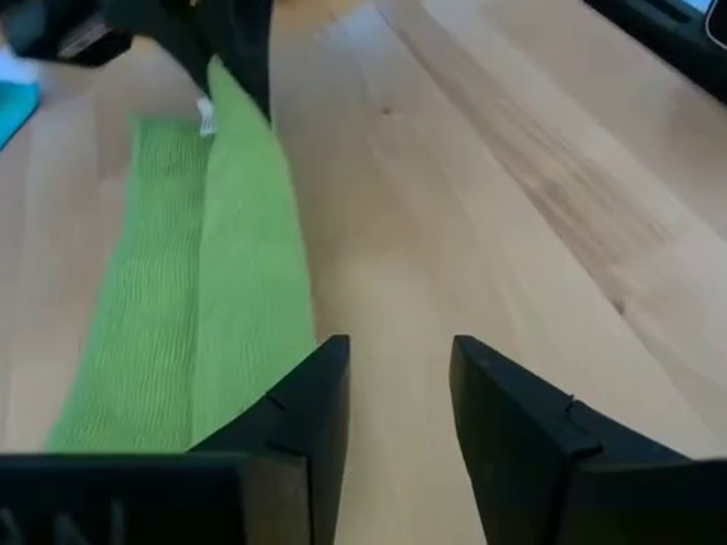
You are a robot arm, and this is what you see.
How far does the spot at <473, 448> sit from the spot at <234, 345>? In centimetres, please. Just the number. 10.4
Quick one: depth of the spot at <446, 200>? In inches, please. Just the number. 8.4
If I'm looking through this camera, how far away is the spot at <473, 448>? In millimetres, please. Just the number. 88
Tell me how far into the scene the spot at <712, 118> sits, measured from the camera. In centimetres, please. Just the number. 20.6
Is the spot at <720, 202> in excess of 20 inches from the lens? No
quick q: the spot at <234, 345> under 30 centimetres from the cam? Yes
